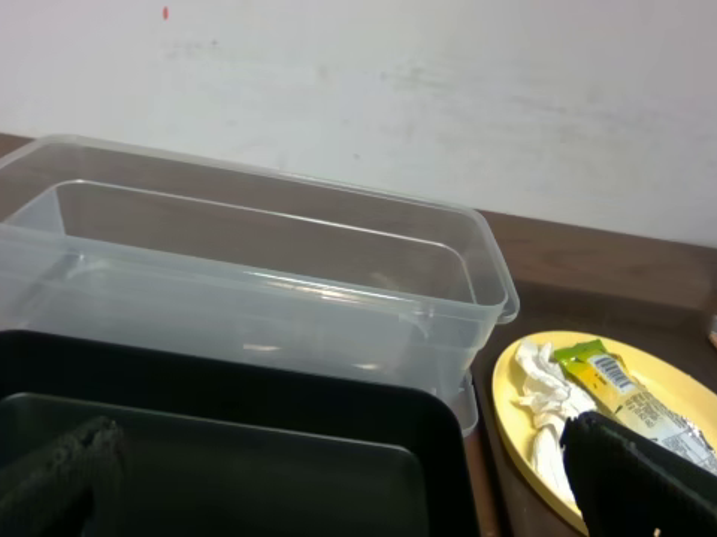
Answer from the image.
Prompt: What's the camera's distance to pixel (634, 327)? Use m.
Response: Around 0.453m.

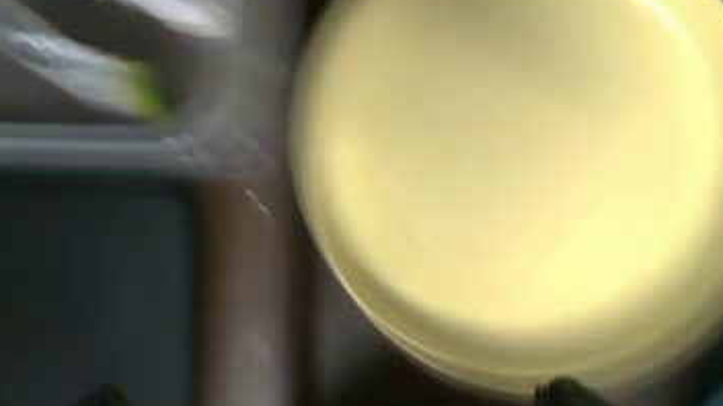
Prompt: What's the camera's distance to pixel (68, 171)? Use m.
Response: Around 0.267m.

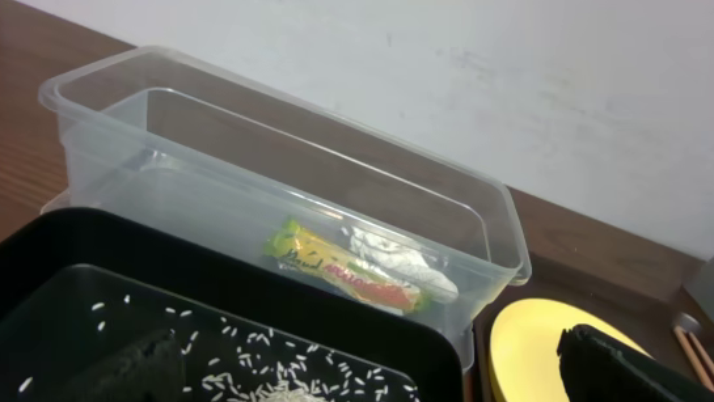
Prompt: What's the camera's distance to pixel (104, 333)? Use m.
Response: Around 0.245m.

